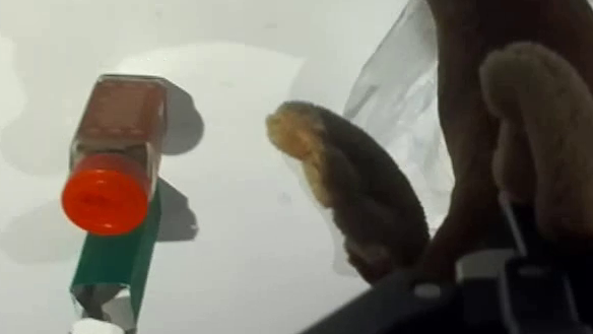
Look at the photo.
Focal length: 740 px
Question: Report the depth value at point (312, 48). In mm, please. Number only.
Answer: 491

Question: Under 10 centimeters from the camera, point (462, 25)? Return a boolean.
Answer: false

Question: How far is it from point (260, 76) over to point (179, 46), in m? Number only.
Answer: 0.055

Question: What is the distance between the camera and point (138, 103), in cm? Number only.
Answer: 45.2

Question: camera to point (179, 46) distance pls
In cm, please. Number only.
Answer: 48.7

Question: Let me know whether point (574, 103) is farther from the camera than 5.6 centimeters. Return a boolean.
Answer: true

